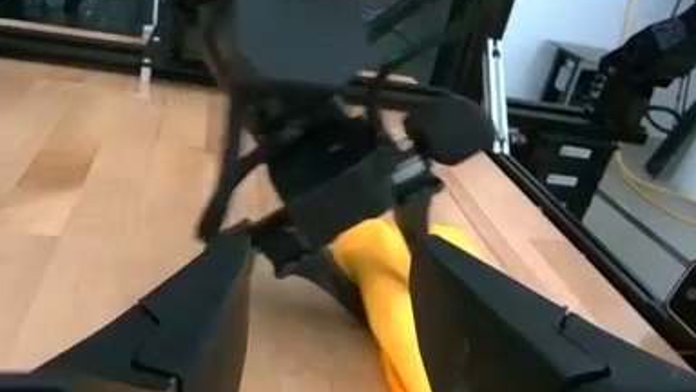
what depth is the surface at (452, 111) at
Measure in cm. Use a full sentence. The range from the camera to the surface at (452, 111) is 34.2 centimetres.
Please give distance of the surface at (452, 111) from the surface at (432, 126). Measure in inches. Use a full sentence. A string stretched from the surface at (452, 111) to the surface at (432, 126) would measure 0.6 inches.
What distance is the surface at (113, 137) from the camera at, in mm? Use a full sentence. The z-distance from the camera to the surface at (113, 137) is 526 millimetres.
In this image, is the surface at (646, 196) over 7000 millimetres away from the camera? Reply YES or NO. NO
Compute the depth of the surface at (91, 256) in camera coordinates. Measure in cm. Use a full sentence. Relative to the camera, the surface at (91, 256) sits at a depth of 36.6 centimetres.
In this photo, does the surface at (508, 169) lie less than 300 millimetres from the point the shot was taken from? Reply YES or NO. NO
